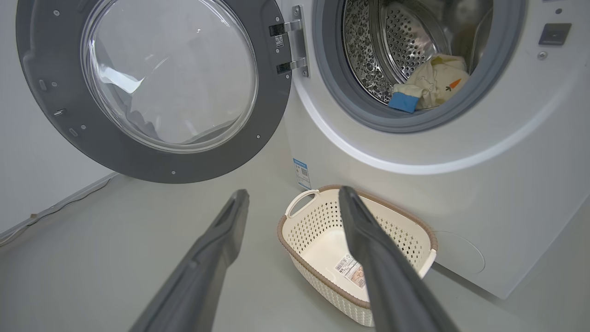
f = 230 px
(1) Which has more distance from the camera: the surface at (121, 83) or the drum?
Solution: drum
